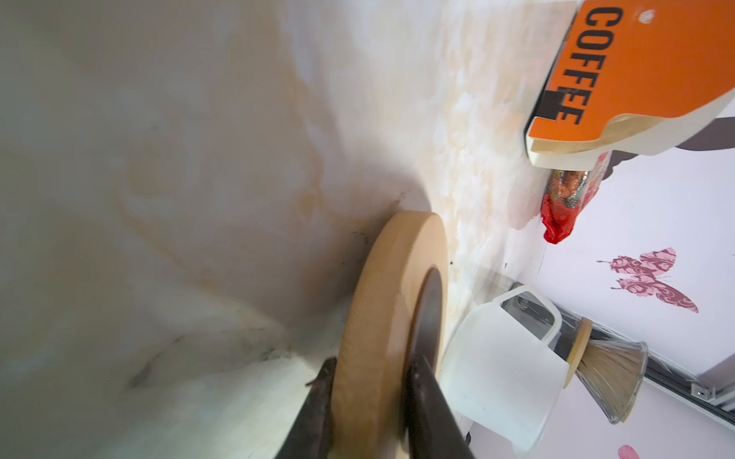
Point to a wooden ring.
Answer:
(392, 306)

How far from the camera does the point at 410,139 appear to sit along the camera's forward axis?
10.8 cm

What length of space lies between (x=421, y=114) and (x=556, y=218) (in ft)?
1.282

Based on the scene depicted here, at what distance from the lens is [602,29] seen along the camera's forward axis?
19.9 centimetres

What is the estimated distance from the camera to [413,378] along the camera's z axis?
0.083 m

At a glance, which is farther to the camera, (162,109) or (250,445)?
(250,445)

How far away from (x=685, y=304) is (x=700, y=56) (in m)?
0.710

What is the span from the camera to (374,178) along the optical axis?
3.96 inches

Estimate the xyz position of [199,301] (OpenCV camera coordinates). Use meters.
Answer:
(-0.039, 0.015, 0.068)

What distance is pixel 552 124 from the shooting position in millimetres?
205

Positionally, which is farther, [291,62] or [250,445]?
[250,445]

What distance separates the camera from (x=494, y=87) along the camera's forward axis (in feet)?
0.486

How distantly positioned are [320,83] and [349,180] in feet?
0.096

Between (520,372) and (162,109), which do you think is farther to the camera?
(520,372)

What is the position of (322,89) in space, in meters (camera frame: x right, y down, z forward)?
(-0.011, -0.033, 0.072)

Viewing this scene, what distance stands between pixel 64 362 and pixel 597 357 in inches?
20.05

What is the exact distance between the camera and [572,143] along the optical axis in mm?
213

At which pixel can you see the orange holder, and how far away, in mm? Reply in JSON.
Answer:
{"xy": [650, 67], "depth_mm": 182}

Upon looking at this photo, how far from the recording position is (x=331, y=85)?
0.239 feet
